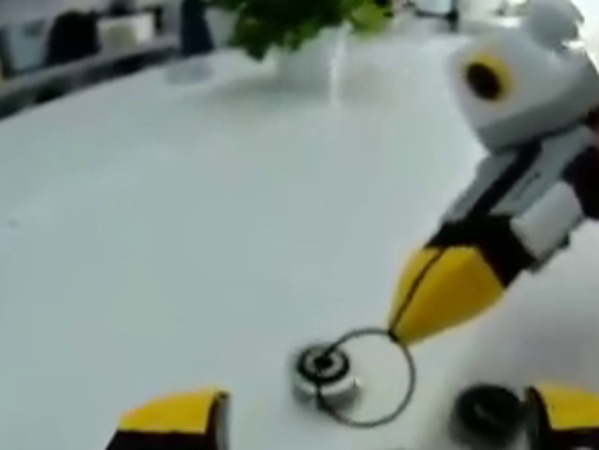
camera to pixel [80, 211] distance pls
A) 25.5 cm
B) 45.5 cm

B

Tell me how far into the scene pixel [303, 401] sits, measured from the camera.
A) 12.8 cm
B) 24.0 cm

B

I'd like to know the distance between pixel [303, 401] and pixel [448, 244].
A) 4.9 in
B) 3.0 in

A

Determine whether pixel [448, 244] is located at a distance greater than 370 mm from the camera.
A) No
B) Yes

A

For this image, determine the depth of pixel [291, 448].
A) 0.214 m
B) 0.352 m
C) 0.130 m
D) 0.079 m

A

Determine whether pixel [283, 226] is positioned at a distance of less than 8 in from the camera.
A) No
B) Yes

A

